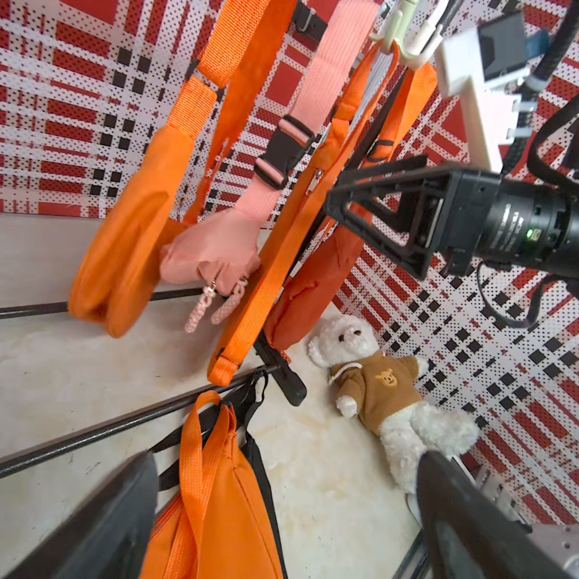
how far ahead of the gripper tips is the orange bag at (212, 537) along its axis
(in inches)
5.0 inches
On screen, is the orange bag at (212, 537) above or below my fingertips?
Below
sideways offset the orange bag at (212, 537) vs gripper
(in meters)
0.077 meters to the left
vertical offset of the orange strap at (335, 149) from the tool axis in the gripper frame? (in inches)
2.1 inches up
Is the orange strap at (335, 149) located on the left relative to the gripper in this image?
No
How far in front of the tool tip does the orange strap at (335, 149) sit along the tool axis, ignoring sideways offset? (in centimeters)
31.0 centimeters
